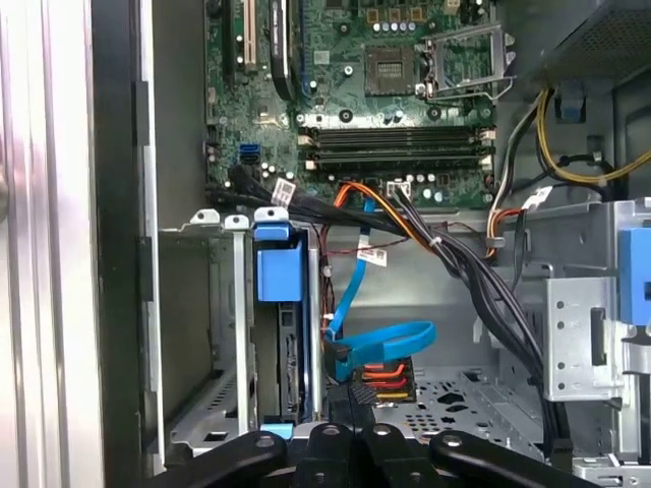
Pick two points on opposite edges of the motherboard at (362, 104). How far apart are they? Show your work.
Actual span: about 24.4 cm
Opposite edges: (206, 104), (493, 104)
Span in pixels = 493 - 206 = 287 px
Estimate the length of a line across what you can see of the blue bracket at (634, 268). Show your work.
Actual span: about 4.5 cm
Opposite edges: (634, 228), (634, 324)
Span in pixels = 324 - 228 = 96 px
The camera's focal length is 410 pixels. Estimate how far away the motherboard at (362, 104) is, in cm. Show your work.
Distance = focal length * actual span / span in pixels = 410 * 24.4 / 287 = 34.9 cm
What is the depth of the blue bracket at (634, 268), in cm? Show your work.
Distance = focal length * actual span / span in pixels = 410 * 4.5 / 96 = 19.2 cm
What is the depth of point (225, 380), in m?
0.32
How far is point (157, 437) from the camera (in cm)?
20.0
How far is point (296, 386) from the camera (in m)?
0.21
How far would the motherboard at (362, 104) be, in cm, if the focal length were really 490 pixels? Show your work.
Distance = focal length * actual span / span in pixels = 490 * 24.4 / 287 = 41.7 cm
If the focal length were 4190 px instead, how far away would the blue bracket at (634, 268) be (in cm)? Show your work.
Distance = focal length * actual span / span in pixels = 4190 * 4.5 / 96 = 196.4 cm
